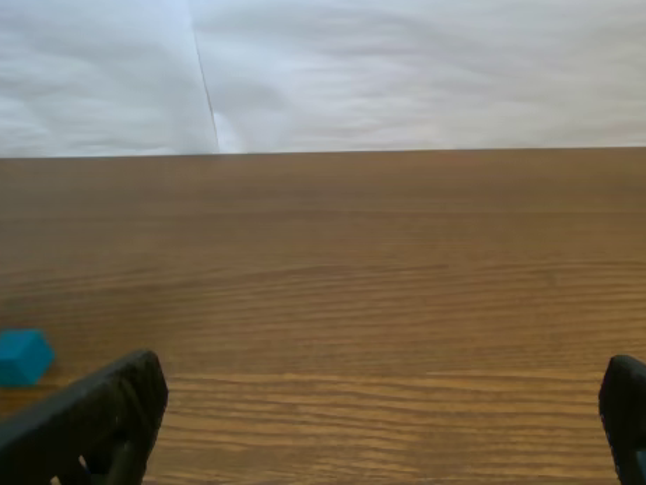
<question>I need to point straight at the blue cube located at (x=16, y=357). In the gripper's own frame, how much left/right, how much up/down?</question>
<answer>The alignment correction needed for the blue cube located at (x=16, y=357) in the gripper frame is 24.3 cm to the left and 13.7 cm down.</answer>
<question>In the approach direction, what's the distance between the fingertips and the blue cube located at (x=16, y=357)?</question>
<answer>The blue cube located at (x=16, y=357) is 14.9 cm ahead.</answer>
